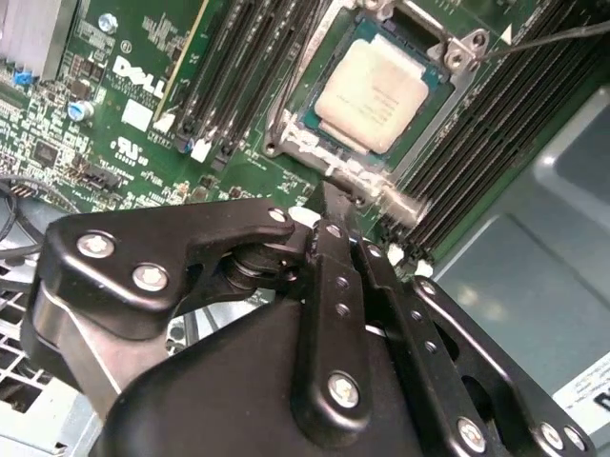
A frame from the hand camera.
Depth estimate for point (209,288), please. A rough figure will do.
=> 10 cm.
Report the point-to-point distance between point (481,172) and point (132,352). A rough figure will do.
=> 19 cm.
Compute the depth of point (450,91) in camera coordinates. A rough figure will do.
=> 18 cm.
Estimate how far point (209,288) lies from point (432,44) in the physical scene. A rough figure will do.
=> 15 cm.
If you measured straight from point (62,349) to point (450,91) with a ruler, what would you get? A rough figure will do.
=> 19 cm.
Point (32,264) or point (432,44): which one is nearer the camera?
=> Point (432,44).
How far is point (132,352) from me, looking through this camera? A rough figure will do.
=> 7 cm.
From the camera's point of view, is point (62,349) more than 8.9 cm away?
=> Nope.
